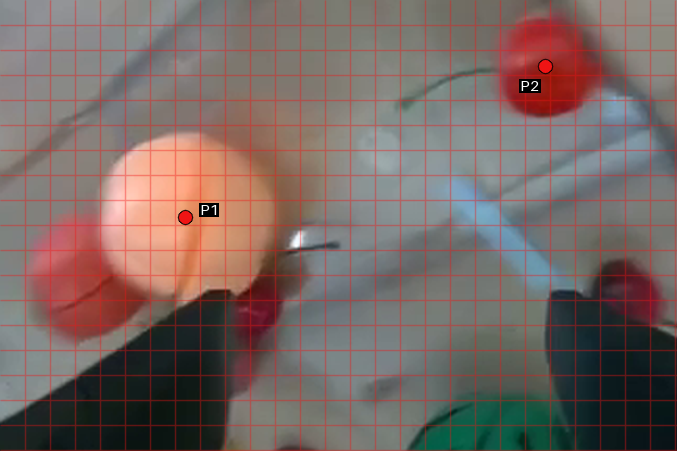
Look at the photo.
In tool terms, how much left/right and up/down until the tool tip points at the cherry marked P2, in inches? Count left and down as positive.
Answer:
(-1.5, -1.1)
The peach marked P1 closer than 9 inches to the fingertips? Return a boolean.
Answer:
True
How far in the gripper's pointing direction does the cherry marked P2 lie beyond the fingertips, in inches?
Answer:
2.8
